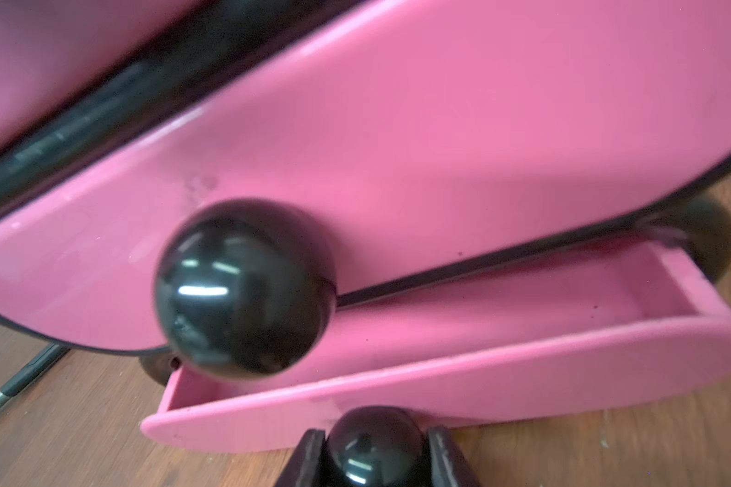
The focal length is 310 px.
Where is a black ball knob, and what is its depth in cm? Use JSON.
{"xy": [375, 479], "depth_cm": 7.5}
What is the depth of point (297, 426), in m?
0.106
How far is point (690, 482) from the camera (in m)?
0.081
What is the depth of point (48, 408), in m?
0.231
